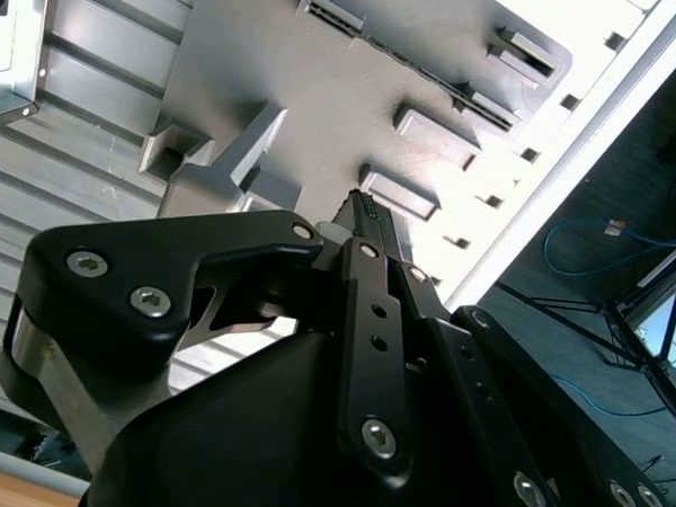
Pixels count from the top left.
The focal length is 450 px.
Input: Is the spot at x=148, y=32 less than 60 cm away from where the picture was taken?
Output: Yes.
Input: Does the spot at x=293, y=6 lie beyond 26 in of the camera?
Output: No.
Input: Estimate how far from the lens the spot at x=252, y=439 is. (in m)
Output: Around 0.064 m.
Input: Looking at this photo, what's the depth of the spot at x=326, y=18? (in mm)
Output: Around 243 mm.
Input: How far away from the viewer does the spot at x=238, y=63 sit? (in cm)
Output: Around 28.0 cm.
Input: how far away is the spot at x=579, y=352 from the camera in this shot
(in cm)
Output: Around 148.5 cm.
